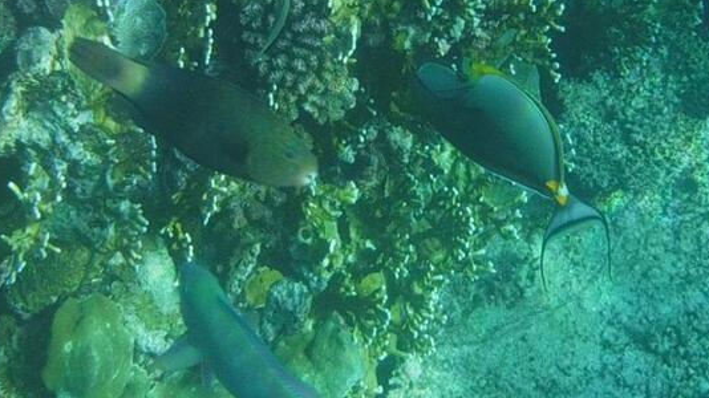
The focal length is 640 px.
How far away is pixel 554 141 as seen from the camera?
1995 mm

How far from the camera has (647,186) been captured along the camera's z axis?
214 inches

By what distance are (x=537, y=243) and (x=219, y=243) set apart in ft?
8.50

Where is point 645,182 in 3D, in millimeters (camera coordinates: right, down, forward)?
(2538, -146, 5422)

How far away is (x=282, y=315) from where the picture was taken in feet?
14.9

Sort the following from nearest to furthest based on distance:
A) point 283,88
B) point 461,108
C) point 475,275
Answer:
point 461,108 < point 283,88 < point 475,275

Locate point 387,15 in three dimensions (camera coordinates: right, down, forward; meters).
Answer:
(0.22, -1.21, 4.13)

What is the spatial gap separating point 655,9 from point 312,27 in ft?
10.9

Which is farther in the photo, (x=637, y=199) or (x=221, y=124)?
(x=637, y=199)

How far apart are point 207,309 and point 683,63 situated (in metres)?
4.77

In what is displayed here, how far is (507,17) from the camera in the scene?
14.1ft

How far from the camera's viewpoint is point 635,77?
539 cm

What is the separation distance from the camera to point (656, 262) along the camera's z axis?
5.38 metres

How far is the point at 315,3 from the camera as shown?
12.1 ft

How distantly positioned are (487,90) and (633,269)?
4.03m

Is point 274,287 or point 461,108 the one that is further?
point 274,287

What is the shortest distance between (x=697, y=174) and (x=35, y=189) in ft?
17.0

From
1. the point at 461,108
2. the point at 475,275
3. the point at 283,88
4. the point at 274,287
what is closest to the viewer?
the point at 461,108

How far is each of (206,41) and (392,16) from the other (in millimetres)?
1206

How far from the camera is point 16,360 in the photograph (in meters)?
4.08

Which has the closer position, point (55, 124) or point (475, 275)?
point (55, 124)

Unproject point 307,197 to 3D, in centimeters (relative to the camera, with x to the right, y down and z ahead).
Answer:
(-30, -2, 422)

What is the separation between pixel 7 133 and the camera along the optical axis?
151 inches
